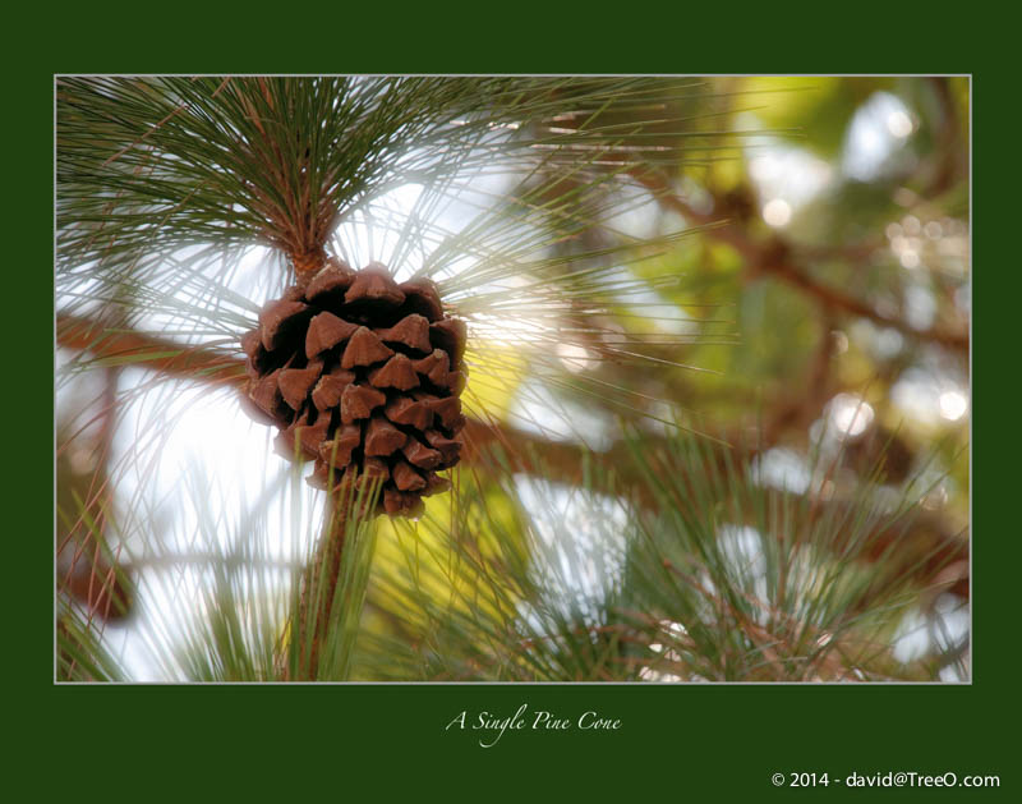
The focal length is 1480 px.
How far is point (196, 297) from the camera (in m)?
0.686
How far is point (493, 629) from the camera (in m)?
0.705
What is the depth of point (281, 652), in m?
0.607
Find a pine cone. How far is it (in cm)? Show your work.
Pixel: (362, 381)
Opposite edges: (295, 286), (436, 491)
Span in the image = √((436 − 295)² + (491 − 286)²) = 249 px
Actual span ≈ 10.0 cm
Depth = focal length × actual span ÷ span in the image = 1480 × 10.0 ÷ 249 = 59.4 cm
